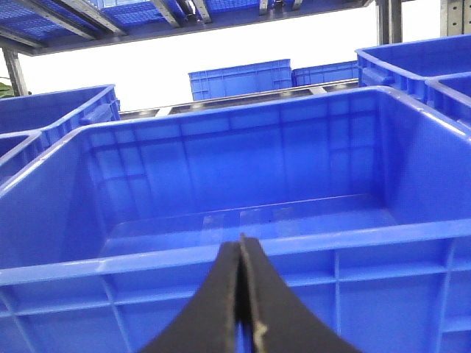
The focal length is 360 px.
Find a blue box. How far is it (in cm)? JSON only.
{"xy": [270, 75], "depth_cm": 154.0}
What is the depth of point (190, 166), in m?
0.527
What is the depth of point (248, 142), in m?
0.511
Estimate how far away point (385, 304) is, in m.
0.226
